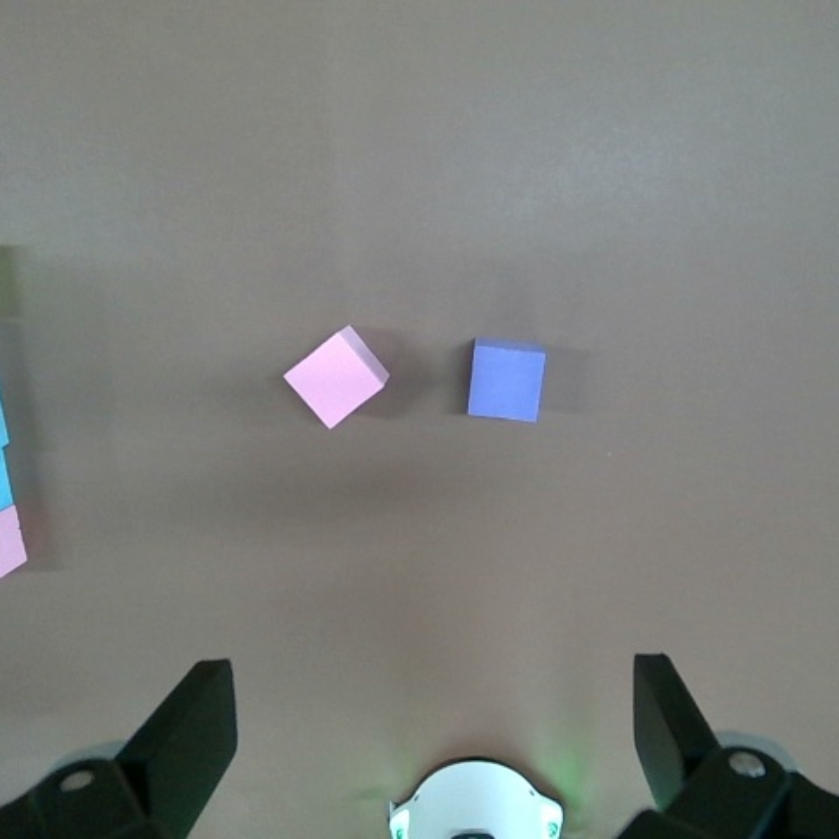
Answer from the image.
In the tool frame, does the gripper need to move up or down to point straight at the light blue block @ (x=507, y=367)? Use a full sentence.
In gripper coordinates, the vertical direction toward the light blue block @ (x=507, y=367) is up.

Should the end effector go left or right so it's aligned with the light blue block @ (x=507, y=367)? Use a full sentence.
Relative to the gripper, the light blue block @ (x=507, y=367) is on the right.

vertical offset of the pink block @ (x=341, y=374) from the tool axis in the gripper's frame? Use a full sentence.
For the arm to point straight at the pink block @ (x=341, y=374), its up/down shift in the tool frame is 5.2 cm up.

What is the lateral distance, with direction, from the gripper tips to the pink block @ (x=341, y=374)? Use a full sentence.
The TCP must translate sideways to align with the pink block @ (x=341, y=374), by 10.0 cm to the left.

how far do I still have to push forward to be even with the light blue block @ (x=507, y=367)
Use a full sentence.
The forward offset of the light blue block @ (x=507, y=367) from the gripper's fingertips along the tool axis is 41.3 cm.

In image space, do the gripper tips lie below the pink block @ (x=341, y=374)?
Yes.

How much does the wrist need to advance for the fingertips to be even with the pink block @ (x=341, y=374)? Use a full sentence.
The remaining forward travel before the fingers are even with the pink block @ (x=341, y=374) is 41.0 cm.

